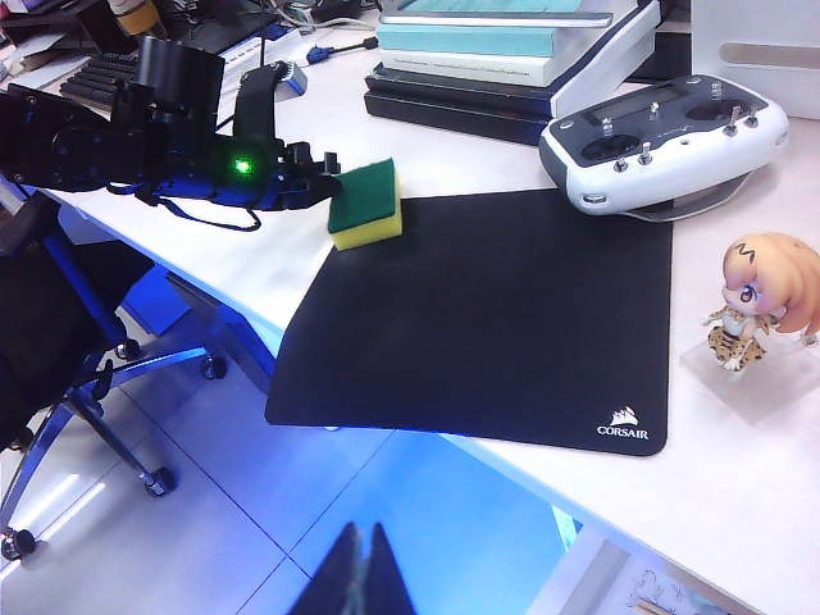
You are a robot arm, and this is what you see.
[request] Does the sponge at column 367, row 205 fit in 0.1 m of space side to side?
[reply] Yes
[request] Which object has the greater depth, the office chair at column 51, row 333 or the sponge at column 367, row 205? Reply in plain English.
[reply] Of the office chair at column 51, row 333 and the sponge at column 367, row 205, the camera is farther from the office chair.
